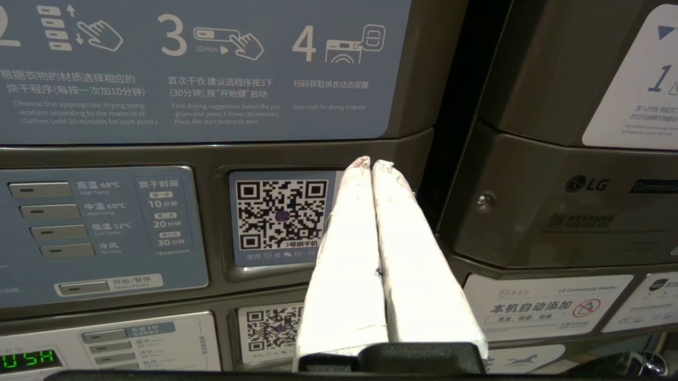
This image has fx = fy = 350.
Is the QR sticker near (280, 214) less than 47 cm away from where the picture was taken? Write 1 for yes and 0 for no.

1

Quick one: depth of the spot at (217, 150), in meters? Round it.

Approx. 0.20 m

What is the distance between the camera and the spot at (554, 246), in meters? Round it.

Approx. 0.33 m

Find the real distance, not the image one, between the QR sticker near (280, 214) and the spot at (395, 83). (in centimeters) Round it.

Approx. 12 cm

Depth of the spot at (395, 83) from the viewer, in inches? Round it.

Approx. 8 in

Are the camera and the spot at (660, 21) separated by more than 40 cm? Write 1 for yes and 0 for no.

0

